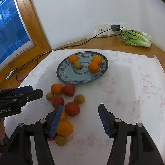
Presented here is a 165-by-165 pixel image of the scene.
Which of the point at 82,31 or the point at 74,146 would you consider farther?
the point at 82,31

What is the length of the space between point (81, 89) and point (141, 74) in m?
0.201

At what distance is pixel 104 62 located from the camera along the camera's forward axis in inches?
9.76

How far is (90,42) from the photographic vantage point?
0.428 m

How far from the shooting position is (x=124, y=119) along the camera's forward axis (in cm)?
13.8

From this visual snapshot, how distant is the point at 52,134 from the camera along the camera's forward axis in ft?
0.208

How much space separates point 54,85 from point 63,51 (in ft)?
0.949

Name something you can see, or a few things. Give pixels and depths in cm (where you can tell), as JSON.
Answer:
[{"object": "large orange", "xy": [64, 128], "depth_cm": 12.8}, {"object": "brown wooden ledge", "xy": [112, 44], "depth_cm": 37.4}, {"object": "red fruit", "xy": [72, 108], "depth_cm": 15.4}, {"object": "black cord", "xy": [67, 46]}, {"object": "small green-brown fruit", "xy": [79, 99], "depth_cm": 17.3}, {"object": "black plug", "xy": [115, 27], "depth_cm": 37.5}]

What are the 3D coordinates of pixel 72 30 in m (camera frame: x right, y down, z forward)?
(-0.065, -0.343, 0.434)

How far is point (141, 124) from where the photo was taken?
0.059 m

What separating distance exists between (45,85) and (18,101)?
18.3cm

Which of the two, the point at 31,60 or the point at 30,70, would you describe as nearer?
the point at 30,70

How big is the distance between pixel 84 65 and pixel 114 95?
15.1 cm

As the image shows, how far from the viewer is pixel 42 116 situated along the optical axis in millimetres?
178

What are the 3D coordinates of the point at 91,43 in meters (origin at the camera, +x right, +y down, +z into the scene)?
(0.054, -0.227, 0.418)

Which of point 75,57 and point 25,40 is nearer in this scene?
point 75,57

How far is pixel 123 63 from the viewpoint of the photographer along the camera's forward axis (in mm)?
249

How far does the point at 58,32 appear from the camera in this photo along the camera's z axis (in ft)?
1.378
